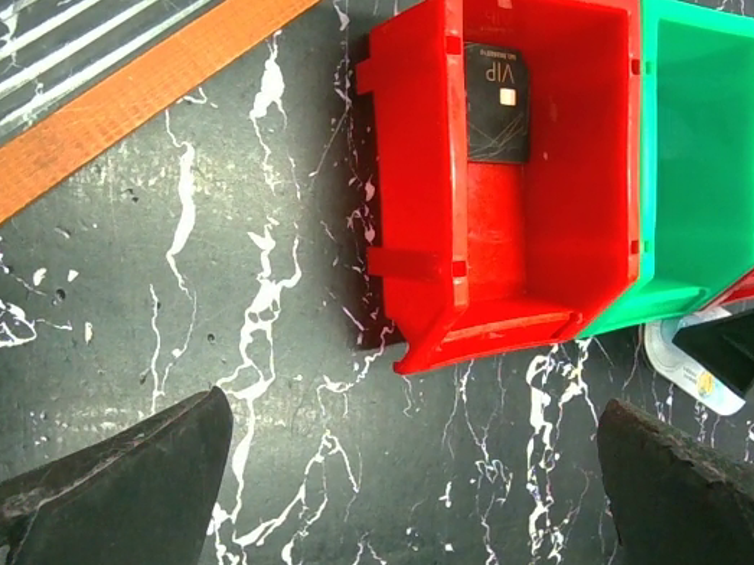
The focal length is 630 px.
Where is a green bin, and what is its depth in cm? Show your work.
Position in the image: (707, 46)
Opposite edges: (669, 315), (724, 13)
Apparent size = √((724 − 669)² + (315 − 13)²) = 307 px
Actual size ≈ 17.7 cm
Distance from the camera = focal length × actual size / apparent size = 630 × 17.7 / 307 = 36.3 cm
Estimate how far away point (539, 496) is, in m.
0.422
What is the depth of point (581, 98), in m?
0.328
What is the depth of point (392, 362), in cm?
34.3
